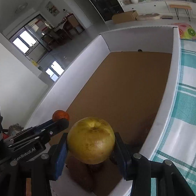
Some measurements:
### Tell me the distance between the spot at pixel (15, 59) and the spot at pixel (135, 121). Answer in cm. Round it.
about 191 centimetres

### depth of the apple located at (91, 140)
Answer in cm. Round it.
about 9 centimetres

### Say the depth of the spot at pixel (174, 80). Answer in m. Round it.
about 0.12 metres

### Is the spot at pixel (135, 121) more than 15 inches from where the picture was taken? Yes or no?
no

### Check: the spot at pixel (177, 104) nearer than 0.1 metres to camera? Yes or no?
no

